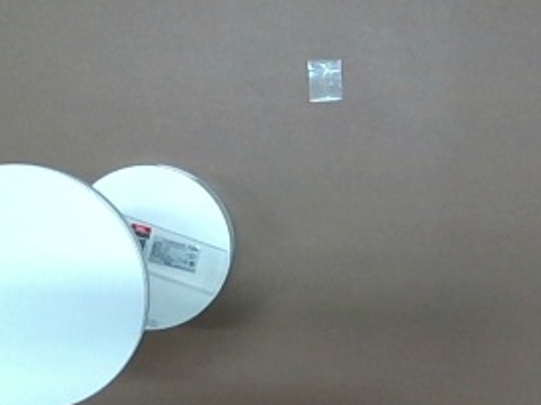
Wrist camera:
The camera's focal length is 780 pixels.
The distance from the camera to the spot at <514, 334> is 58 centimeters.
Seen from the camera, the spot at <234, 154> lies at a depth of 57 centimeters.
The Euclidean distance from the spot at <12, 22> to the spot at <236, 306> measures 26 centimeters.
From the camera's viewpoint, the farther of the spot at <20, 52> and the spot at <102, 348> is the spot at <20, 52>.
